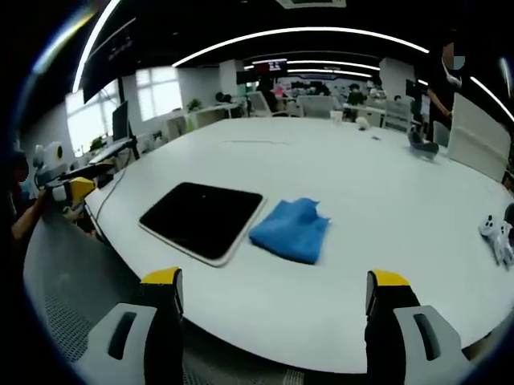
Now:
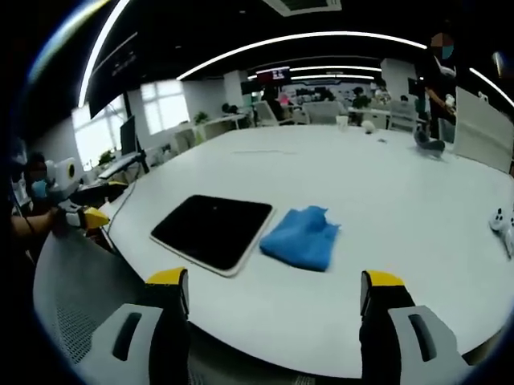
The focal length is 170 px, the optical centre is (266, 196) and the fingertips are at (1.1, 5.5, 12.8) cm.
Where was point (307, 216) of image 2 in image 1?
[299, 208]
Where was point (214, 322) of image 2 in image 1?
[206, 314]
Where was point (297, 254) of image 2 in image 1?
[287, 246]
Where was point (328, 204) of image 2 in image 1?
[319, 197]
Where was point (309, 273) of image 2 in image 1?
[299, 266]
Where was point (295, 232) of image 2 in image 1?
[286, 224]
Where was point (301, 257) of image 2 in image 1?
[291, 248]
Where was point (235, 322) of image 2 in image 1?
[226, 314]
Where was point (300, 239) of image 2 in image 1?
[291, 230]
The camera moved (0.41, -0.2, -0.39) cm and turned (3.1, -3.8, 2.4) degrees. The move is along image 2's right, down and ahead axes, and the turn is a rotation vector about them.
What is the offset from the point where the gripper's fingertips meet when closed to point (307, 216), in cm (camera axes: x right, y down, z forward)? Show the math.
Match in image 1: (299, 208)
Lens distortion: small
Corrected for the turn = (299, 208) rotated by (-3.1, 3.8, -2.4) degrees = (312, 216)
Disparity in x = 312 - 307 = 5 px, too small to triangulate
Depth ≈ 24.8 cm
Right of the camera ≈ 6.2 cm
Down from the camera ≈ 3.1 cm
Offset = (right, down, depth) - fingertips = (6.2, 3.1, 24.8) - (1.1, 5.5, 12.8) = (5.1, -2.4, 12.0) cm
Between the fingers? no
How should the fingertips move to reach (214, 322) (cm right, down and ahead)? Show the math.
Match in image 1: (206, 314)
Lens distortion: too large to triangulate
Depth ≈ 14.6 cm
Right of the camera ≈ -5.9 cm
Down from the camera ≈ 14.3 cm
Offset = (right, down, depth) - fingertips = (-5.9, 14.3, 14.6) - (1.1, 5.5, 12.8) = (-7.0, 8.8, 1.8) cm
Between the fingers? no
